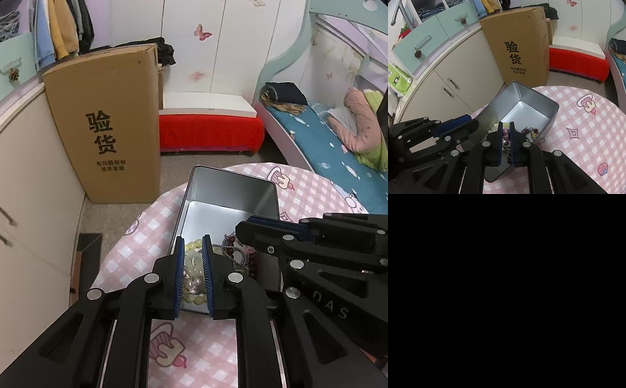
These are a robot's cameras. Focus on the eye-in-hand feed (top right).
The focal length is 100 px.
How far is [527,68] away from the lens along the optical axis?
0.83m

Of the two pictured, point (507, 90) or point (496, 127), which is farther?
point (496, 127)

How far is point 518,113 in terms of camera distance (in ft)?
0.70

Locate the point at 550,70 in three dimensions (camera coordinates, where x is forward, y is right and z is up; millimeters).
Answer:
(1195, 558, 341)

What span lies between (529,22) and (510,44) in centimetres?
25.5

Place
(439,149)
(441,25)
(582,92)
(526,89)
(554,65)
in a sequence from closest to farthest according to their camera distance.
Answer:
(439,149), (526,89), (582,92), (441,25), (554,65)

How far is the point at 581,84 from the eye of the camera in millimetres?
951

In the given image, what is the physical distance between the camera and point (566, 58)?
89.7 cm

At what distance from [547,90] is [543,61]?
62.0 centimetres

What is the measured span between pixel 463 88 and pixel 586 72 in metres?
1.27

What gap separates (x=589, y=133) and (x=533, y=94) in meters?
0.14

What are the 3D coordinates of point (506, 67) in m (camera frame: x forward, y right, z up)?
(0.943, -0.004, 0.280)

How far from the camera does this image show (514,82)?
17.8 cm

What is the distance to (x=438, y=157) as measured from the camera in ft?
0.21

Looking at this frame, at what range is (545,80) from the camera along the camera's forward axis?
39.24 inches

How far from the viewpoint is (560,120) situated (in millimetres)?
177

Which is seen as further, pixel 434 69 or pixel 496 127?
pixel 434 69

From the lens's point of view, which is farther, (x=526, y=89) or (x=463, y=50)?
(x=463, y=50)

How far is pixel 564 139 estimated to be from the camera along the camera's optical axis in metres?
0.15

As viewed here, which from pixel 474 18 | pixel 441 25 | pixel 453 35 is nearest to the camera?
pixel 441 25

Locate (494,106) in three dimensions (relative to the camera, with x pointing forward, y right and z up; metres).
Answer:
(0.174, -0.021, -0.017)

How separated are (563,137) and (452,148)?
0.583 feet

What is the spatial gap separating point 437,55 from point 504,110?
0.67 meters
